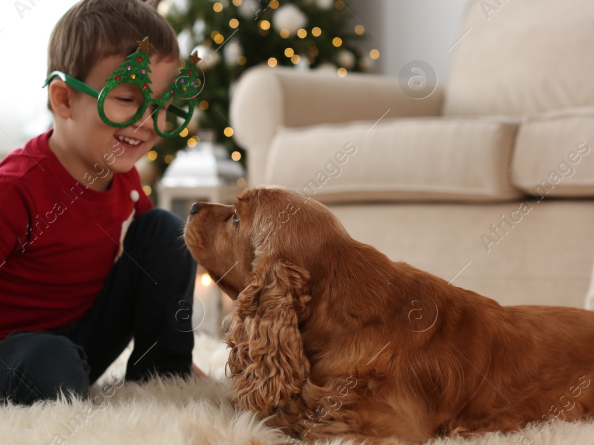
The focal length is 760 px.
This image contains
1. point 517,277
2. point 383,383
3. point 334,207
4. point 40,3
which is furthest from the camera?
point 40,3

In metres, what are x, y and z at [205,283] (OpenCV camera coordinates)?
(-0.45, 0.30, 3.73)

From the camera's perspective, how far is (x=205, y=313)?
12.0ft

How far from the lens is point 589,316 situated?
153cm

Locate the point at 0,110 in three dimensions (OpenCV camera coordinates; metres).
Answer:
(-1.83, -0.69, 4.64)

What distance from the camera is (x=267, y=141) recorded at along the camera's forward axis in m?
3.40

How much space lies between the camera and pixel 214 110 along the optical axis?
191 inches

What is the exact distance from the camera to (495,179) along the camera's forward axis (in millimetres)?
2683

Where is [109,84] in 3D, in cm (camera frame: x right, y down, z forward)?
(-40, -30, 162)

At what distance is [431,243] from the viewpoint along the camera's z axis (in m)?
2.86

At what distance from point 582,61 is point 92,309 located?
113 inches

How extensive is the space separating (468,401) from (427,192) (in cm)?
153

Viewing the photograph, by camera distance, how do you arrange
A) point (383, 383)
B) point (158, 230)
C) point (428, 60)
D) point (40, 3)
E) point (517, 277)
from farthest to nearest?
point (428, 60)
point (40, 3)
point (517, 277)
point (158, 230)
point (383, 383)

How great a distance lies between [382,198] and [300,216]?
5.19ft

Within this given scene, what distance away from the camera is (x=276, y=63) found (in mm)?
4909

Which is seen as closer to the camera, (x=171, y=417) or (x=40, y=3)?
(x=171, y=417)

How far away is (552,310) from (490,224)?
1.25 m

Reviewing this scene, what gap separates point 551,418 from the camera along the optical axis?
4.62 ft

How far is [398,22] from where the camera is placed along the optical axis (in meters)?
5.89

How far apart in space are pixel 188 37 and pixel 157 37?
3101 mm

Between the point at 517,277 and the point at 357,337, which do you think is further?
the point at 517,277

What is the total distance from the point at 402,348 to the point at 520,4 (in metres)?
3.27
